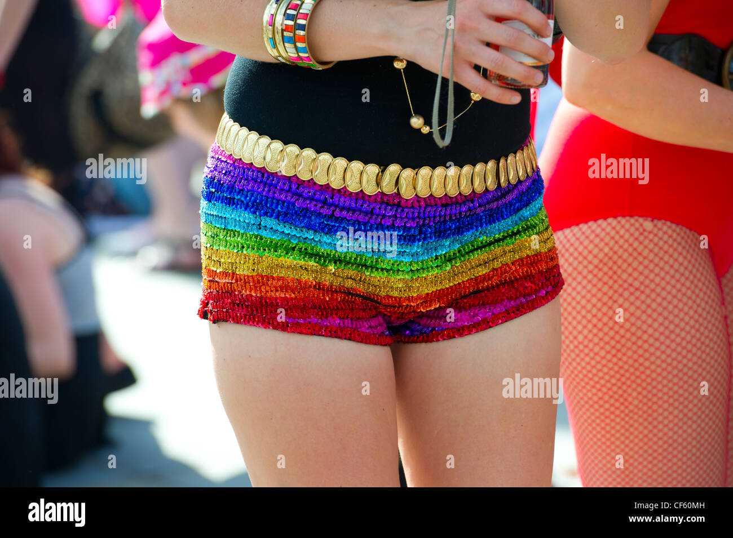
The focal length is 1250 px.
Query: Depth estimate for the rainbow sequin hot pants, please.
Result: roughly 1.22 meters
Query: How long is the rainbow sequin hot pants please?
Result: roughly 0.35 meters
